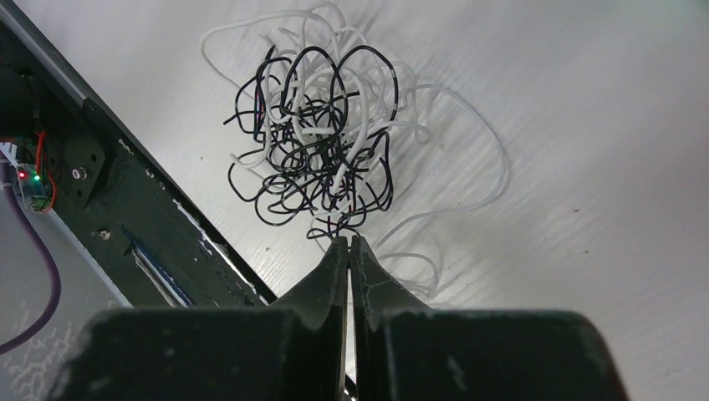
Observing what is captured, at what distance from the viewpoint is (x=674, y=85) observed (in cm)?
14.7

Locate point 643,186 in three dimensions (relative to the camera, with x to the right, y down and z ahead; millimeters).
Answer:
(128, -7, 157)

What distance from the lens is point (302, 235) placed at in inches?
9.17

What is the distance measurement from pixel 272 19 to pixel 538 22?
0.471 feet

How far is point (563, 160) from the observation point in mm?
168

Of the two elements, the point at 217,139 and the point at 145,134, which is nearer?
the point at 217,139

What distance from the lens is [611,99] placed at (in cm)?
15.6

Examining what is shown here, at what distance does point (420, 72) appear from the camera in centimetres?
18.6

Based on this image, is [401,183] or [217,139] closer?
[401,183]

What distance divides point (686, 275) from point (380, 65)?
170 millimetres

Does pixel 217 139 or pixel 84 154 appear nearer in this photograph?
pixel 217 139

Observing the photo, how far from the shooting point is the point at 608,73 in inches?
6.09

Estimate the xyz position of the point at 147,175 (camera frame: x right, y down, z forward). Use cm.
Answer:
(-15.8, -2.0, 27.7)

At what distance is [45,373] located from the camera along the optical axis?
1.306 feet

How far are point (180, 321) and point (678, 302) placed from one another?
20.9 centimetres

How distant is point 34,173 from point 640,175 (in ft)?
1.446

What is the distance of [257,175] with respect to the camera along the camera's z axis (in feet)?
0.778

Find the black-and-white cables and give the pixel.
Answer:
[322,147]
